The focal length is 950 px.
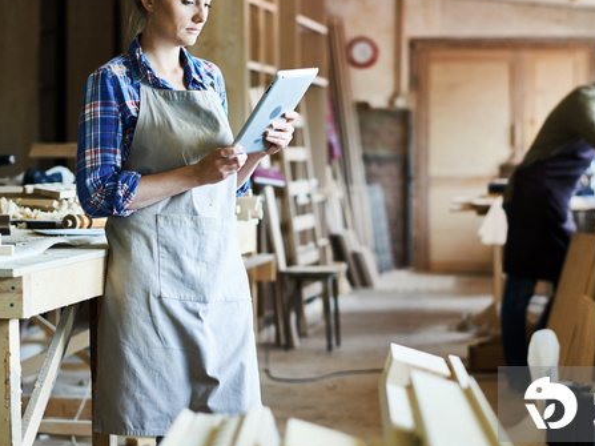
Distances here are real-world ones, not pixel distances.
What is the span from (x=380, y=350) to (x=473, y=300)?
235cm

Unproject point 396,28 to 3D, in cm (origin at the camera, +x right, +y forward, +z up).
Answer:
(107, 1025, 211)

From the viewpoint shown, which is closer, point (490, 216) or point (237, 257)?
point (237, 257)

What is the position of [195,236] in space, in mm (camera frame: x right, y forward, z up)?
(-256, 2360, -33)

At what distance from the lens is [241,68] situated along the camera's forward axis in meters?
6.29

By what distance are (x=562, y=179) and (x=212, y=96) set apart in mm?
2730

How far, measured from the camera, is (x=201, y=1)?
236 cm

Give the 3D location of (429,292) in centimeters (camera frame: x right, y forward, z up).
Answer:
(122, 877, -64)

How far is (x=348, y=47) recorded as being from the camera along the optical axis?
10331 millimetres

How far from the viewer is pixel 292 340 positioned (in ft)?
20.9

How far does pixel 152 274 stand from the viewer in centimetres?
232

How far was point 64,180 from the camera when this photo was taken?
3.98m

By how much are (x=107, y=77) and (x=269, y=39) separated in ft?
15.6

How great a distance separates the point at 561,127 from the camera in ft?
15.3

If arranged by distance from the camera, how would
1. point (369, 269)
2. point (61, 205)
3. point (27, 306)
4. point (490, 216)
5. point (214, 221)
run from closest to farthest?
point (27, 306) → point (214, 221) → point (61, 205) → point (490, 216) → point (369, 269)

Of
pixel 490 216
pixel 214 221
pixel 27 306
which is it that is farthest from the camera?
pixel 490 216

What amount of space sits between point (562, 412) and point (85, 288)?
2.15 m

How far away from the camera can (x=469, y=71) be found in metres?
10.3

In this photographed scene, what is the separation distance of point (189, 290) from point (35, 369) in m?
1.29

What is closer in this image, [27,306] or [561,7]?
[27,306]

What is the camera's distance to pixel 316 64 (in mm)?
9028

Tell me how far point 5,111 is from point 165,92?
5.51 meters

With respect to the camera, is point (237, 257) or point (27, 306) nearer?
point (27, 306)
